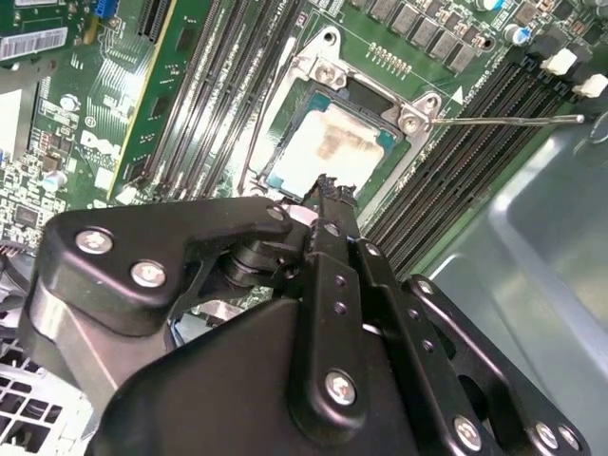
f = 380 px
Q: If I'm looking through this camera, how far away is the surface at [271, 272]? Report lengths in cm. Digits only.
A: 11.2
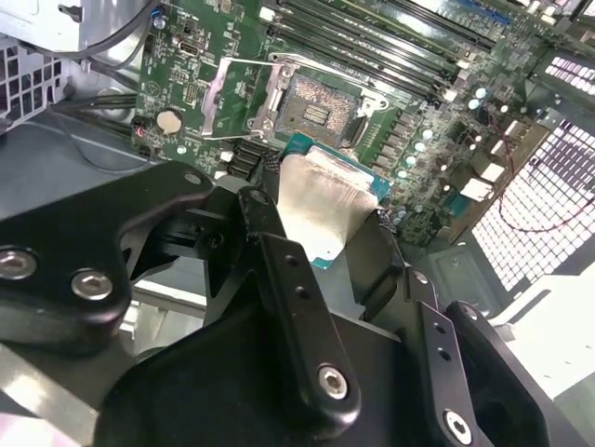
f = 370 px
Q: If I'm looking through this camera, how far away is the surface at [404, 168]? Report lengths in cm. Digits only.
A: 33.2
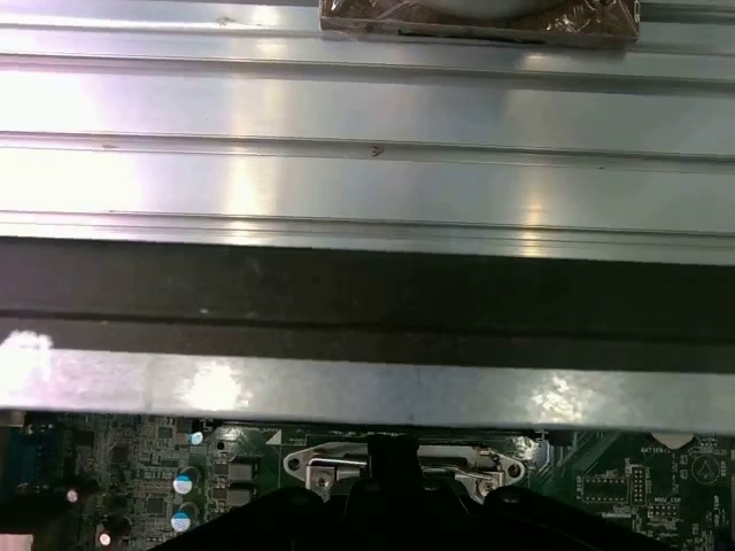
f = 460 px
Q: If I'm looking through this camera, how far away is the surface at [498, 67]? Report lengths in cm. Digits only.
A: 23.1
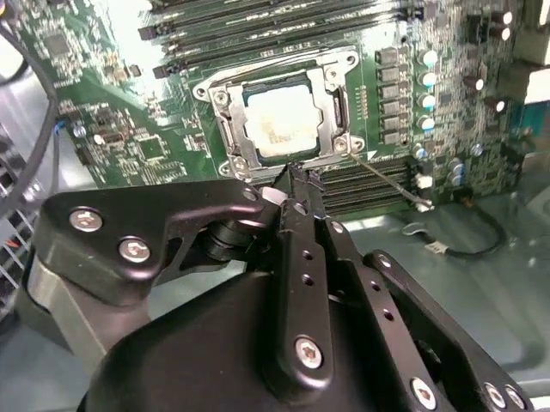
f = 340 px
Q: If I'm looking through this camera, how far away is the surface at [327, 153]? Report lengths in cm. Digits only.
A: 23.0
